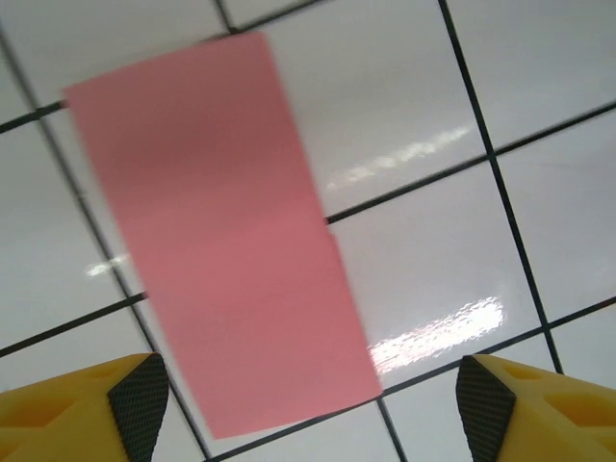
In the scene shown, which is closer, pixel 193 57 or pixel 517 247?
pixel 193 57

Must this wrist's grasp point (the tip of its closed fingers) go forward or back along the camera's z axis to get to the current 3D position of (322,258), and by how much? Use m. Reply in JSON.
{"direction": "forward", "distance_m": 0.104}

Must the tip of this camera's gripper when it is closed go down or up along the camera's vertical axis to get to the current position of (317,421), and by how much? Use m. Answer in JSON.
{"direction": "down", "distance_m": 0.070}

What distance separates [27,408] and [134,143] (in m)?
0.14

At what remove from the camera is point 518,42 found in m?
0.19

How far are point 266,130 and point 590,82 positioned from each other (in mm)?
167

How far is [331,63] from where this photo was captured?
0.604 ft

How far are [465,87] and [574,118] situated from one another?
60 millimetres

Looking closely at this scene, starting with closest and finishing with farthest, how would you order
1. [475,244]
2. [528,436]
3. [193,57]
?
1. [528,436]
2. [193,57]
3. [475,244]

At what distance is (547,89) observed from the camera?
0.19m

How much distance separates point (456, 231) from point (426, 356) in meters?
0.07

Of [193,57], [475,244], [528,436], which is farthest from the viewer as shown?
[475,244]

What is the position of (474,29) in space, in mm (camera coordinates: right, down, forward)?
(83, -100, 185)

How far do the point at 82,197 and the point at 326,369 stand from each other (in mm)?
153

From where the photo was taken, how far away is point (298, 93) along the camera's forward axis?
185 mm

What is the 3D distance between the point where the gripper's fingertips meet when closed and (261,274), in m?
0.11

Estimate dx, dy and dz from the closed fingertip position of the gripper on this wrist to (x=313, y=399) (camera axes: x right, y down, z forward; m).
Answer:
(0.002, 0.057, 0.114)

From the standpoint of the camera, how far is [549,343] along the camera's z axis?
211 millimetres

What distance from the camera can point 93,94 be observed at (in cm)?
18.0

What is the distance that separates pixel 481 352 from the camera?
0.686 feet

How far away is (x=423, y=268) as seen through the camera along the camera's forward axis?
0.20 m

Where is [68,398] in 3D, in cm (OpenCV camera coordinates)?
(-4.4, 3.0, 6.9)

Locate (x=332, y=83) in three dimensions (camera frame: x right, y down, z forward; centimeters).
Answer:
(1.3, -7.3, 18.6)

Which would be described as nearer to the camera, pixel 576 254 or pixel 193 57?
pixel 193 57

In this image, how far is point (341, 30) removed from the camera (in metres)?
0.18

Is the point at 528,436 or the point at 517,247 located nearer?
the point at 528,436

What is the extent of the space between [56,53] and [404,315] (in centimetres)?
21.5
